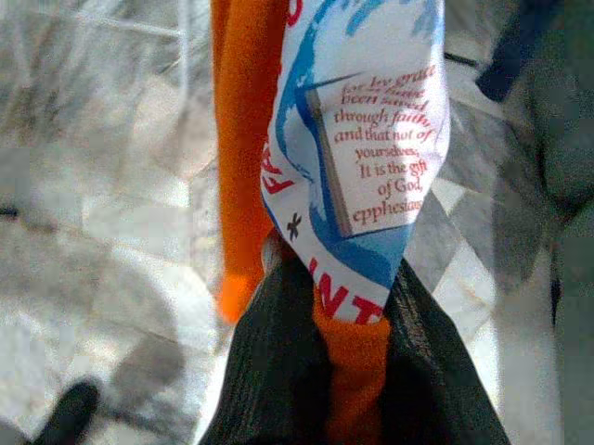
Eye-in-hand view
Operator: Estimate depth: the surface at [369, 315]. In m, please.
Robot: 0.061
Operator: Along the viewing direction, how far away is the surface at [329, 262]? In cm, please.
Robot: 6.1
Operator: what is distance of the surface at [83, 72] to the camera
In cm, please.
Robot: 101.2
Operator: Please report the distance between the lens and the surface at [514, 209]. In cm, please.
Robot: 94.5
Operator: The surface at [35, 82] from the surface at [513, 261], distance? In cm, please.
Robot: 128.9
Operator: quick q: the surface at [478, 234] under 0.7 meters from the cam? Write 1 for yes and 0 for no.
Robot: 0
